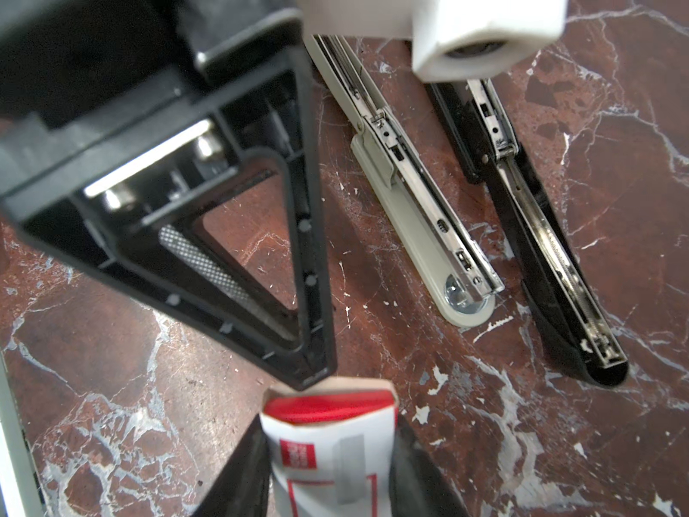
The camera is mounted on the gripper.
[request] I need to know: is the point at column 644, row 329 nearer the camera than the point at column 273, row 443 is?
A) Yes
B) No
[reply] B)
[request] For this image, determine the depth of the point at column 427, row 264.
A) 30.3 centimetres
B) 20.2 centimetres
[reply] B)
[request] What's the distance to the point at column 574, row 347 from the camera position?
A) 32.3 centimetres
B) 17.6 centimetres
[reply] B)
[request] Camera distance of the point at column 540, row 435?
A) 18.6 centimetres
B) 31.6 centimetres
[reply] A)
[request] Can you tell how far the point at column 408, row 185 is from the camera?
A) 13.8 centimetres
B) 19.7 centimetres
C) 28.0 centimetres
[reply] B)
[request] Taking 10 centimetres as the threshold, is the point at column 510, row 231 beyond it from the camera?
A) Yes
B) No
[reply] A)
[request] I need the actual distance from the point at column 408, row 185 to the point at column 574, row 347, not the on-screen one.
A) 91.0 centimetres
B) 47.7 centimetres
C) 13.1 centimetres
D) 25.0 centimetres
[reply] C)
